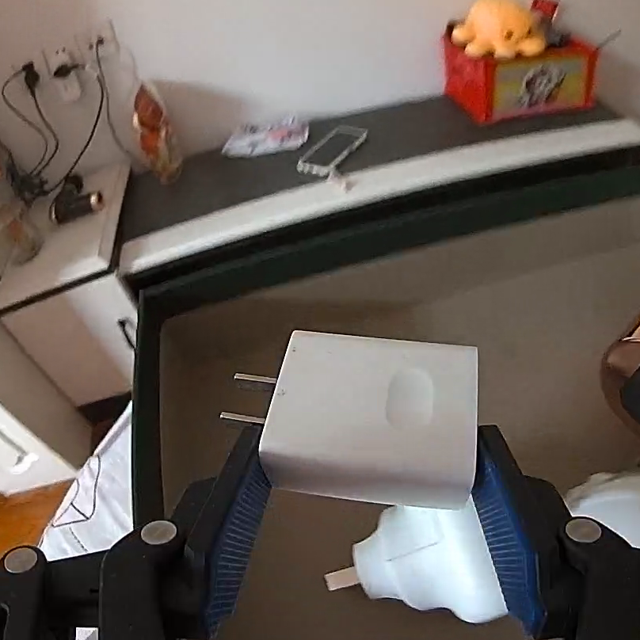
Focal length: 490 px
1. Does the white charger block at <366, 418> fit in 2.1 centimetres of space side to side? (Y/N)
N
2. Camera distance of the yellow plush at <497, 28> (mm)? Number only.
867
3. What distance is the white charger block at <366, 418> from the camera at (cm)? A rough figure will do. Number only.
11
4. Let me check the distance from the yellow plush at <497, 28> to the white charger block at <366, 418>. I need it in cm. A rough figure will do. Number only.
101
